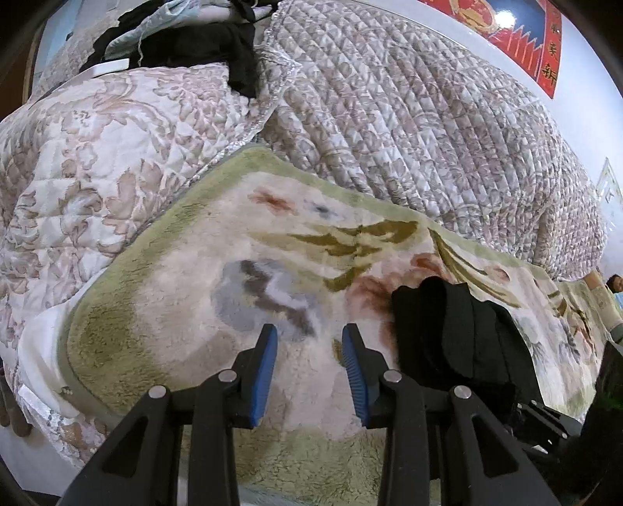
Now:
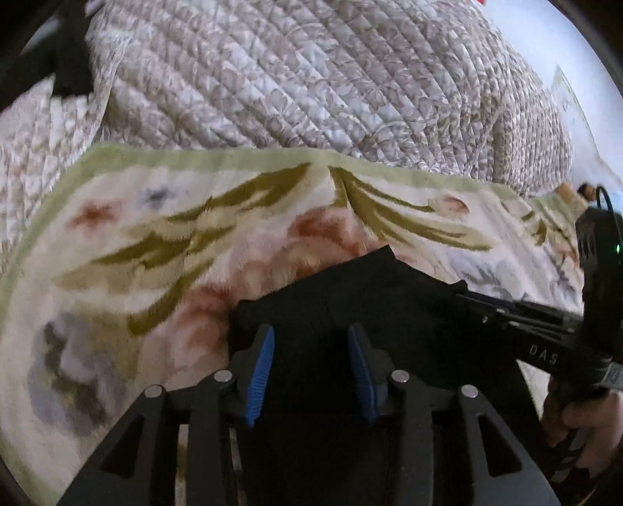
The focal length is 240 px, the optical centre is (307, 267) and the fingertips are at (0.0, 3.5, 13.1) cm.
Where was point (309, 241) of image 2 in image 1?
[425, 270]
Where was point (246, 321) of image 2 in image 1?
[408, 297]
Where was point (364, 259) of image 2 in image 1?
[456, 286]
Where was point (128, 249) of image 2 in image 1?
[315, 237]
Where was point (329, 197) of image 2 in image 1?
[431, 249]
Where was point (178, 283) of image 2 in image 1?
[352, 271]
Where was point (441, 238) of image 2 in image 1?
[490, 292]
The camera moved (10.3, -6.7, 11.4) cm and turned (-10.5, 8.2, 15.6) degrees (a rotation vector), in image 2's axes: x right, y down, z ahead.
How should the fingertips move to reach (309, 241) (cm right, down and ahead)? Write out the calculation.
Match in image 1: (425, 270)
Lens distortion: too large to triangulate
Depth ~ 20.1 cm
Right of the camera = (x - centre x) * depth / focal length = (309 - 307) * 20.1 / 240 = 0.2 cm
Down from the camera = (y - centre y) * depth / focal length = (241 - 267) * 20.1 / 240 = -2.2 cm
Offset = (right, down, depth) - fingertips = (0.2, -2.2, 20.1) - (0.0, 3.5, 13.1) = (0.2, -5.7, 7.0) cm
Would closing now pinch that exact spot? no
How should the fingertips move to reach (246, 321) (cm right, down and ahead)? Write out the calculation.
Match in image 1: (408, 297)
Lens distortion: too large to triangulate
Depth ~ 12.9 cm
Right of the camera ~ -3.4 cm
Down from the camera ~ 3.0 cm
Offset = (right, down, depth) - fingertips = (-3.4, 3.0, 12.9) - (0.0, 3.5, 13.1) = (-3.4, -0.5, -0.2) cm
Would closing now pinch that exact spot? maybe
